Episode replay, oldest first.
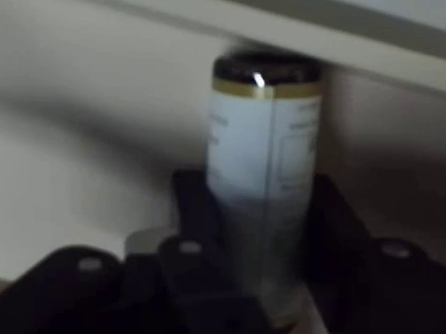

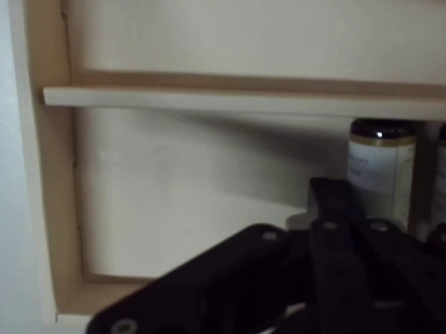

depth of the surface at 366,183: 16 cm
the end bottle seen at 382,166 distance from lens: 15 cm
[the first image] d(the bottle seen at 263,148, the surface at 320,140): 3 cm
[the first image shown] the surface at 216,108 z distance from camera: 15 cm
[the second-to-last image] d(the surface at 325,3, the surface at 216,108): 4 cm
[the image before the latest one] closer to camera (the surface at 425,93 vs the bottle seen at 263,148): the bottle seen at 263,148
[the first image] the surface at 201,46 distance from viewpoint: 17 cm
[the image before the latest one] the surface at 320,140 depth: 18 cm
